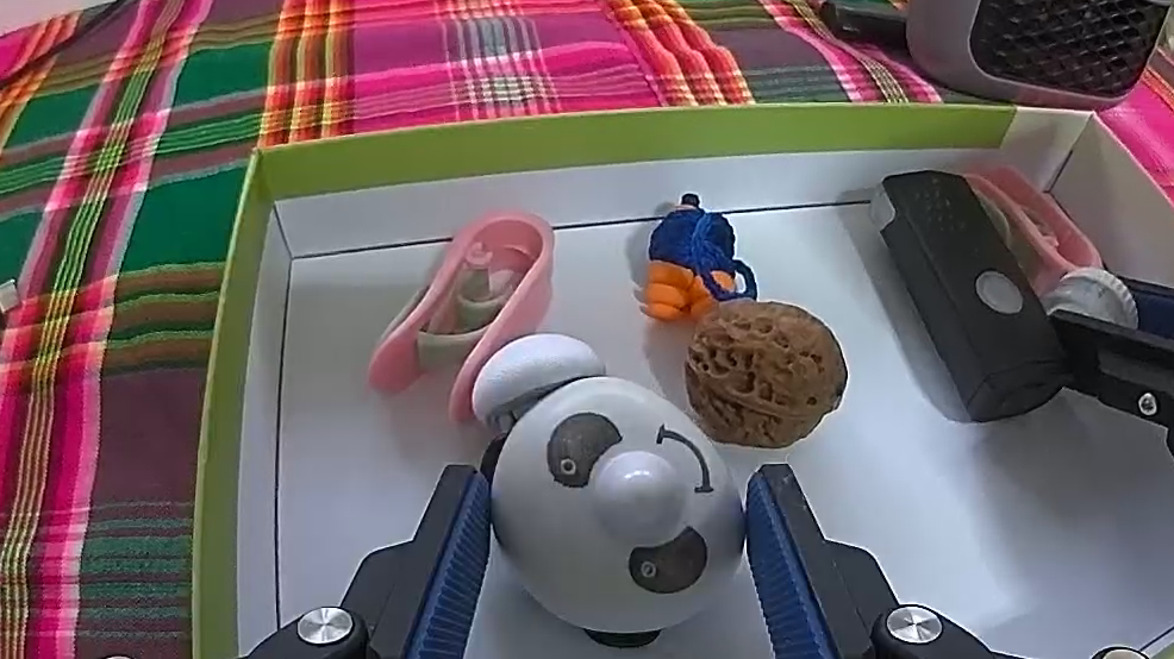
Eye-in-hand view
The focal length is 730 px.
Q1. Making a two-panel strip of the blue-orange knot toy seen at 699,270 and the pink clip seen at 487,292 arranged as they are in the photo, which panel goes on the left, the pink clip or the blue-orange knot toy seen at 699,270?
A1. the pink clip

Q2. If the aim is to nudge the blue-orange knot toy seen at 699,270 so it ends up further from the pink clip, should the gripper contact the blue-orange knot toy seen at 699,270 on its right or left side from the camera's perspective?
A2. left

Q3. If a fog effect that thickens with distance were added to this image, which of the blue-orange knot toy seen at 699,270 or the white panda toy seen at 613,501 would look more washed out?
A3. the blue-orange knot toy

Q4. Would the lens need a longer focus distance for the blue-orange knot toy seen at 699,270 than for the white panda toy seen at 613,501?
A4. yes

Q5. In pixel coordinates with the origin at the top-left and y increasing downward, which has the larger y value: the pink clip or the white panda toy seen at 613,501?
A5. the white panda toy

